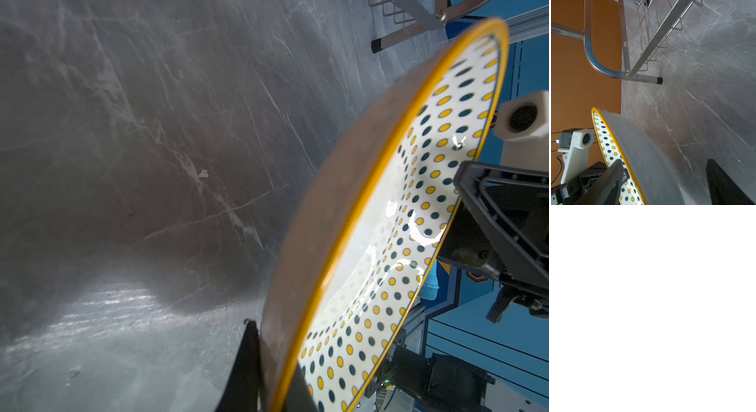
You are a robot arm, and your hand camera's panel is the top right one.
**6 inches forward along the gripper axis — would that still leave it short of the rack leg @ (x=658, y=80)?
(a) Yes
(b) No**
(a) Yes

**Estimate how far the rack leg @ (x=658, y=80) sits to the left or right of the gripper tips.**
Left by 15 millimetres

